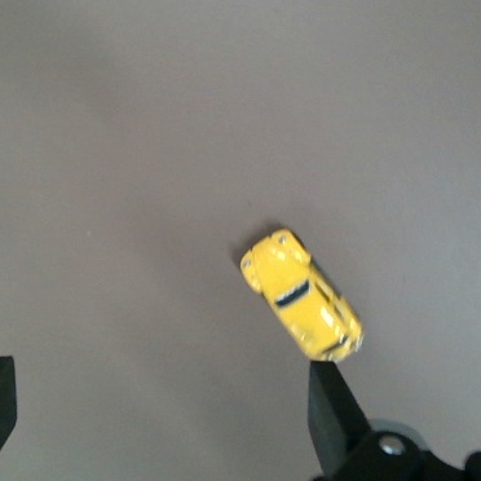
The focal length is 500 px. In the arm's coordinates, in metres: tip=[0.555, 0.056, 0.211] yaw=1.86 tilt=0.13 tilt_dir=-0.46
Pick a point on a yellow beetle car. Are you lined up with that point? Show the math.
Yellow beetle car: at (300, 294)
Spot straight below the gripper: (208, 206)
Error right in the picture: about 0.066 m
Error up in the picture: about -0.054 m
Picture right, in the arm's axes = (cos(yaw), sin(yaw)) = (cos(1.86), sin(1.86)) = (-0.285, 0.958)
Picture up, in the arm's axes = (-sin(yaw), cos(yaw)) = (-0.958, -0.285)
Move = error right * picture right + error up * picture up = 0.066 * (-0.285, 0.958) + (-0.054) * (-0.958, -0.285) = (0.033, 0.079) m
New position = tip + move = (0.555, 0.056) + (0.033, 0.079) = (0.588, 0.135) m
Length of the move = sqrt(0.033^2 + 0.079^2) = 0.086 m
Lined up (within 0.02 m)? 0.086 >= 0.02, so no
